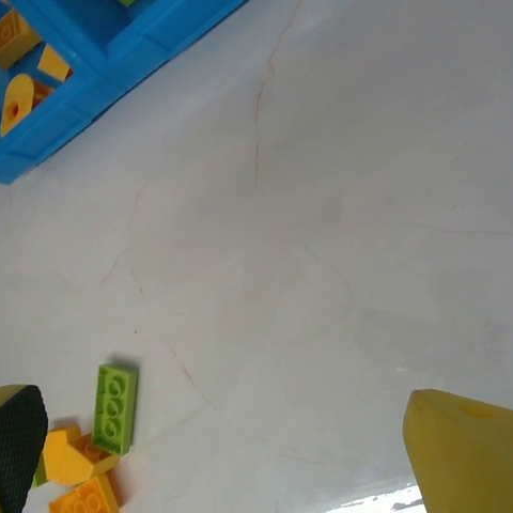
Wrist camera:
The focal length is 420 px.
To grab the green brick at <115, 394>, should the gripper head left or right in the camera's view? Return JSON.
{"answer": "left"}
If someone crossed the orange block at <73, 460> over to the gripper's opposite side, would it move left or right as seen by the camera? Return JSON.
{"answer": "right"}
